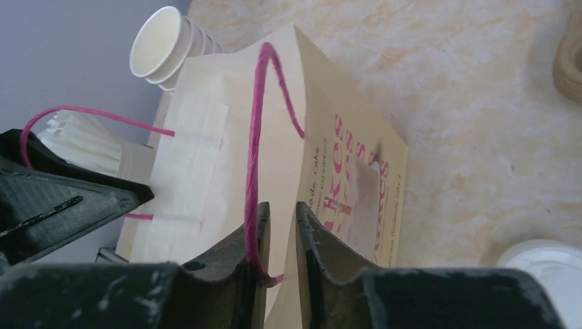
Question: Camera distance of point (388,205)?
Answer: The photo places point (388,205) at a depth of 12.7 in.

Question: How much farther from the viewer is point (278,27) than point (561,49)?
Answer: In this image, point (278,27) is behind point (561,49) by roughly 12.1 in.

Question: how far past point (480,103) is point (76,53), depth-wise
Answer: Seen from the camera, point (76,53) lies further off than point (480,103) by about 10.6 in.

Question: What's the range from the camera to point (484,187)?
Answer: Seen from the camera, point (484,187) lies at a depth of 13.5 in.

Question: For this image, determine the depth of point (127,96).
Answer: The distance between the lens and point (127,96) is 29.0 in.

Question: What's the distance between point (76,53) and point (480,103)?
Answer: The direct distance between point (76,53) and point (480,103) works out to 30.4 in.

